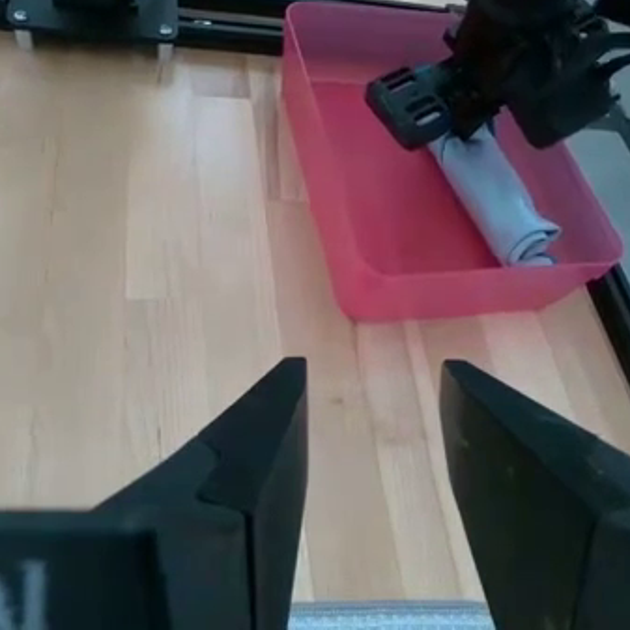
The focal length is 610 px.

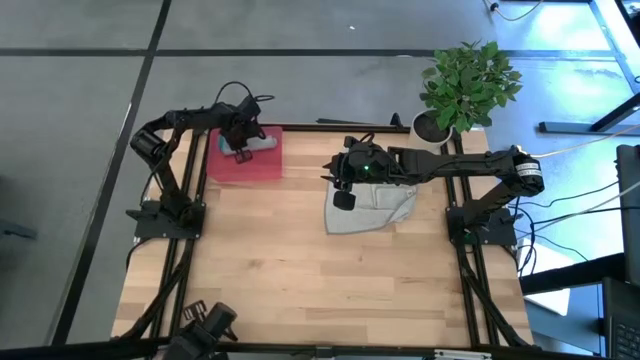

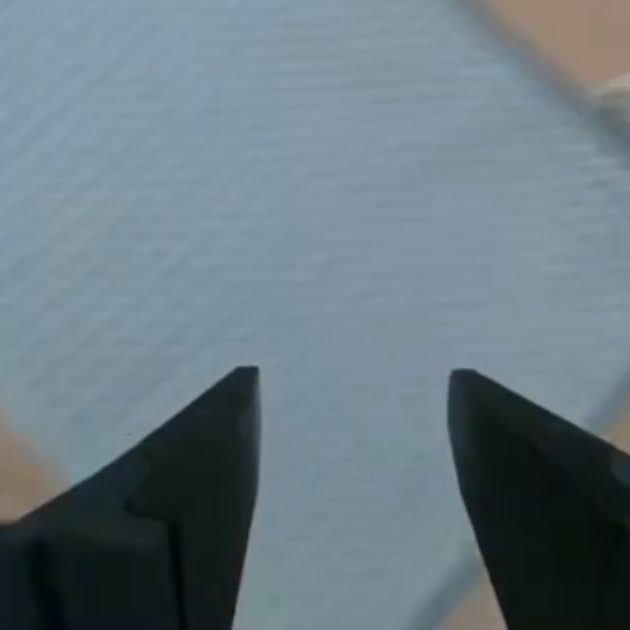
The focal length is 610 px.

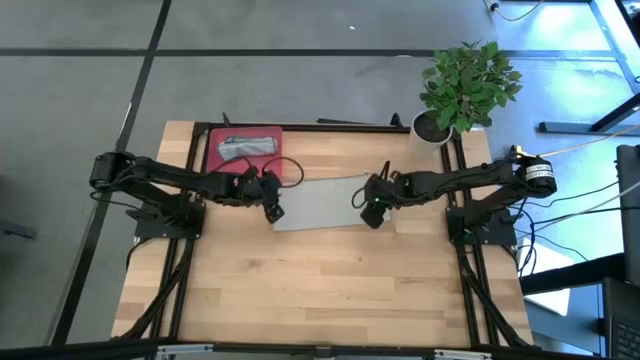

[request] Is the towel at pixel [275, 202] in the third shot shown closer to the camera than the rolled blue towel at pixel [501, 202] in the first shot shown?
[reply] yes
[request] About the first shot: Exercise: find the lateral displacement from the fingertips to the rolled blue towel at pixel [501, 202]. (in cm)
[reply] 12.7 cm to the right
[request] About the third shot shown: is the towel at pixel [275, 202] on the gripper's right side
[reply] no
